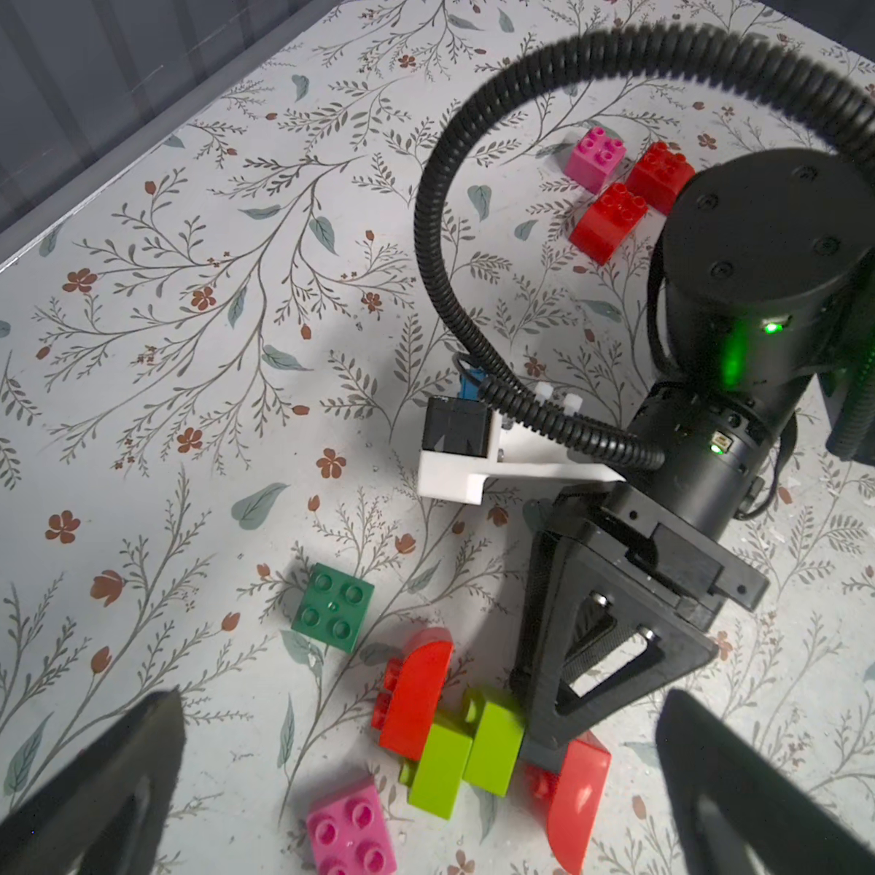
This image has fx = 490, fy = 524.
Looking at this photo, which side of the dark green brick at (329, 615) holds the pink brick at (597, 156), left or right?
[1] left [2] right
[2] right
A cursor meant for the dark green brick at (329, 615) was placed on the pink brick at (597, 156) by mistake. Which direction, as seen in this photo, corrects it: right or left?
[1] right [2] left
[2] left
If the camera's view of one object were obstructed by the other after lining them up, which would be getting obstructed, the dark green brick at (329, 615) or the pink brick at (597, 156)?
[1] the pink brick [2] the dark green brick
[1] the pink brick
